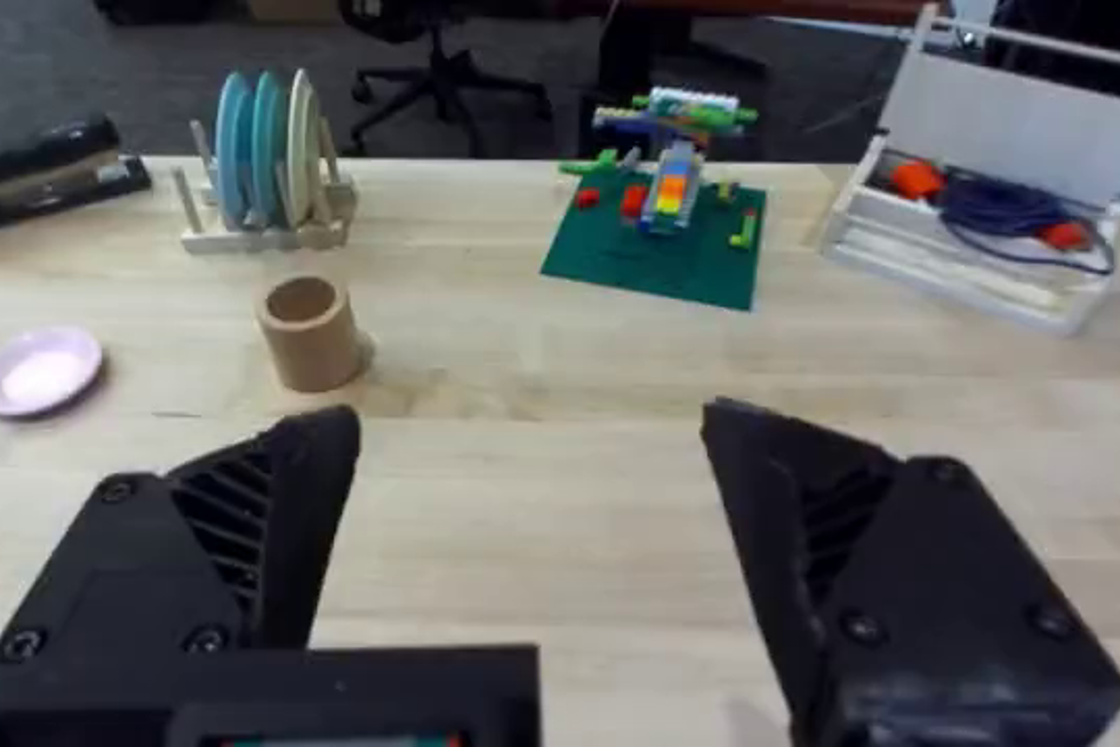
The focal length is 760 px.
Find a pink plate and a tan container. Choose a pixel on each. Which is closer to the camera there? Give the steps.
Pink plate: at (38, 372), depth ≈ 51.1 cm
Tan container: at (303, 330), depth ≈ 46.3 cm
Depths: 46.3 < 51.1
Closer to the camera: tan container
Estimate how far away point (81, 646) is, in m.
0.107
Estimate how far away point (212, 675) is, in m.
0.096
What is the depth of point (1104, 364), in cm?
51.9
